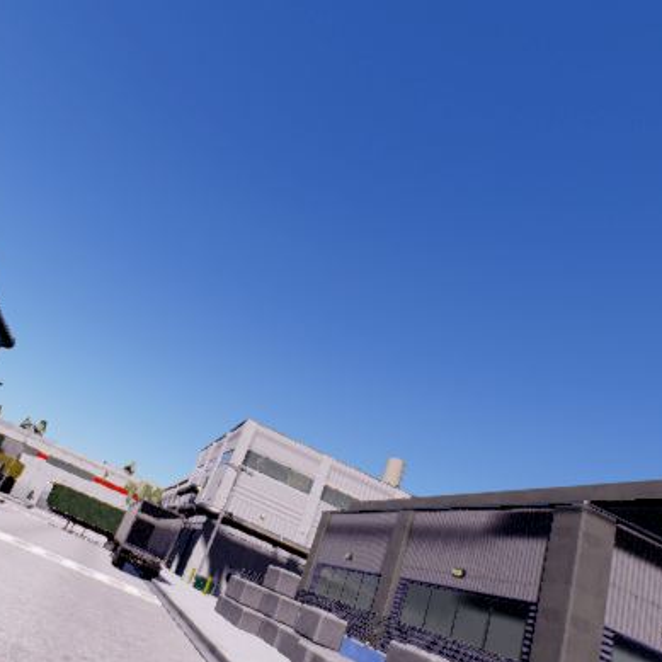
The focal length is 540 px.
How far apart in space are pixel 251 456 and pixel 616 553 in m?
38.0

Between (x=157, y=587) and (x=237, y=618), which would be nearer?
(x=237, y=618)

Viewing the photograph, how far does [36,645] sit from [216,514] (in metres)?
39.2

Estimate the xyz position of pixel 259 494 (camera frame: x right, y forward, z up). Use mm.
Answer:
(-6763, 48180, -14894)

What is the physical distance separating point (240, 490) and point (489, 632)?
35140 mm

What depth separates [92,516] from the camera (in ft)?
153

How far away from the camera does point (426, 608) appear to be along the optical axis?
59.5 feet

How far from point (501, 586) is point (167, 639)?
9144mm

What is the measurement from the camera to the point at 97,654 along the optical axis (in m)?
8.52

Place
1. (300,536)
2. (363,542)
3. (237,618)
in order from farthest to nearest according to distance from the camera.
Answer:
(300,536) > (363,542) > (237,618)

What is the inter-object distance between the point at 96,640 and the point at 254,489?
39734 millimetres

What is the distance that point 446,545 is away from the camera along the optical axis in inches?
733

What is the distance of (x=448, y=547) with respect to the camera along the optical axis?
1850cm

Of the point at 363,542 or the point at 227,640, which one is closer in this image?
the point at 227,640

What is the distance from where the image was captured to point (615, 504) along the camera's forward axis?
23.8m

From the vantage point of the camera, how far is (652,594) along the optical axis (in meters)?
14.5

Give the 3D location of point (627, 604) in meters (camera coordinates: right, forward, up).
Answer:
(6.94, 14.10, -6.65)

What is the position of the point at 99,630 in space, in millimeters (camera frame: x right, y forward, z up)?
(-4833, 10462, -6246)

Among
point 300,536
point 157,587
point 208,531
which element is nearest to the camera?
point 157,587

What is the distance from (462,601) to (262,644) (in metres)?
7.84

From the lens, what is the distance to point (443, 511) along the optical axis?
1973 cm

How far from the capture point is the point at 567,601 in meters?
13.3
